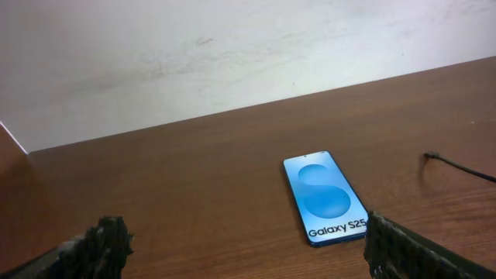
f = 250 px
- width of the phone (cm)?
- 7.4 centimeters
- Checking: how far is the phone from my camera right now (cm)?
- 29.6 centimeters
